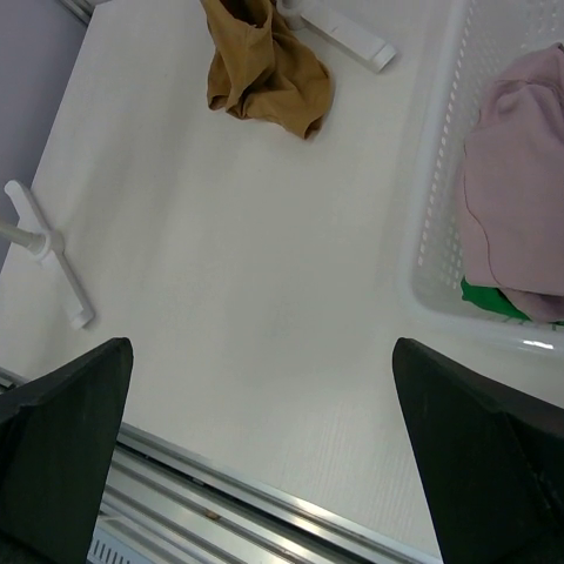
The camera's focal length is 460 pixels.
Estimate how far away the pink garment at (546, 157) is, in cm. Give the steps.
Real size ≈ 18.5 cm
Edges: (546, 49), (546, 321)
Size in the image = 321 − 49 = 272 px
Depth = focal length × real size / size in the image = 460 × 18.5 / 272 = 31.3 cm
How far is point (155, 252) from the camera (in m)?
0.637
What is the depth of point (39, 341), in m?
0.716
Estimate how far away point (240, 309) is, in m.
0.543
